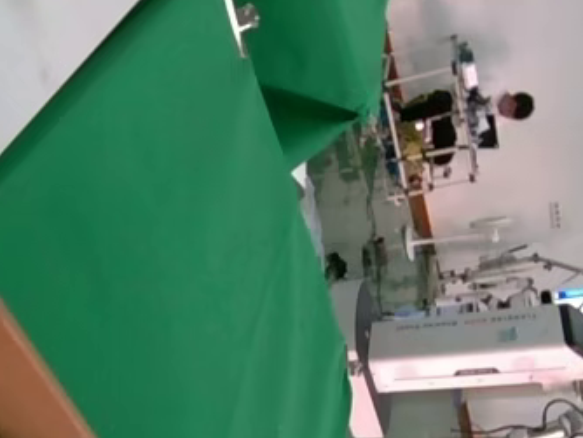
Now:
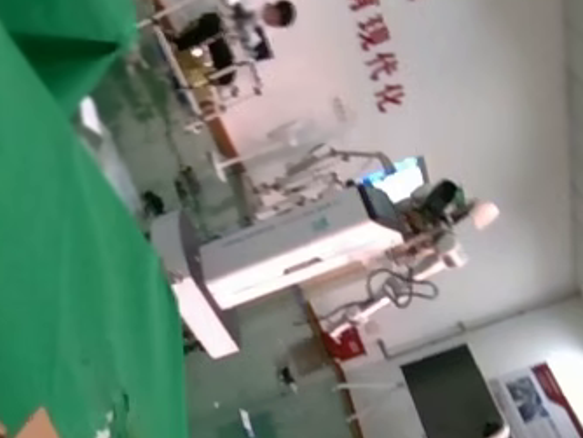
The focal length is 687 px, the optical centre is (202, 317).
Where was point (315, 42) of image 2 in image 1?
[547, 142]
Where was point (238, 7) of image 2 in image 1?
[474, 91]
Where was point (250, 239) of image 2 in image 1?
[427, 329]
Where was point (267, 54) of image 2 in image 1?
[492, 144]
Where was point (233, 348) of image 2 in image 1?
[378, 433]
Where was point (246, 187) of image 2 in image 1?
[433, 270]
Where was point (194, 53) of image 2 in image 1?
[416, 126]
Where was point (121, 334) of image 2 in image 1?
[290, 425]
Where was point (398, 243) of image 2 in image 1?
out of view
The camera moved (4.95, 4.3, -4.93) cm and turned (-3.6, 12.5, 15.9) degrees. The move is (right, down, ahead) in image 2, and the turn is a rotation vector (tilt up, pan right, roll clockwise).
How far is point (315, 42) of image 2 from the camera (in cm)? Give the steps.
Same point in image 1: (547, 142)
Lens distortion: small
Without the rotation = (547, 142) rotated by (3.6, -12.5, -15.9) degrees = (320, 46)
Shift in x = 320 - 315 = 5 px, too small to triangulate
Depth ~ 573.0 cm
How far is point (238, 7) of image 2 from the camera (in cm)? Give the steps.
Same point in image 1: (474, 91)
Lens distortion: small
Without the rotation = (474, 91) rotated by (3.6, -12.5, -15.9) degrees = (244, 10)
Shift in x = 244 - 238 = 6 px, too small to triangulate
Depth ~ 528.0 cm
